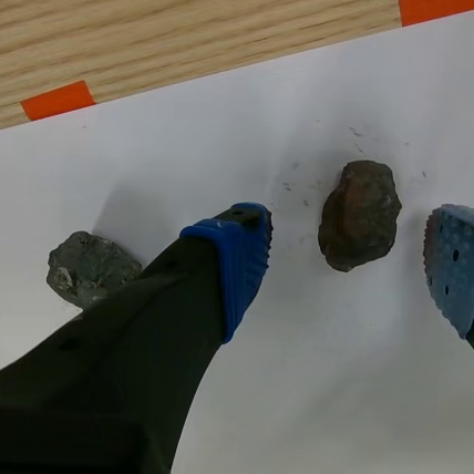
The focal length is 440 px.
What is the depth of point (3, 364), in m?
0.154
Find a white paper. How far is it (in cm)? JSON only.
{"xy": [384, 384], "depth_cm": 15.1}
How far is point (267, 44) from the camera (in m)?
0.110
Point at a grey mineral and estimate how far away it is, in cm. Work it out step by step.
Pixel: (90, 268)
Opposite edges: (61, 296), (115, 242)
Apparent size = sqrt((115 - 61)^2 + (296 - 242)^2) = 76 px
Actual size ≈ 2.0 cm
Distance from the camera = focal length * actual size / apparent size = 440 * 2.0 / 76 = 11.6 cm
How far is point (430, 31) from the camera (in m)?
0.106
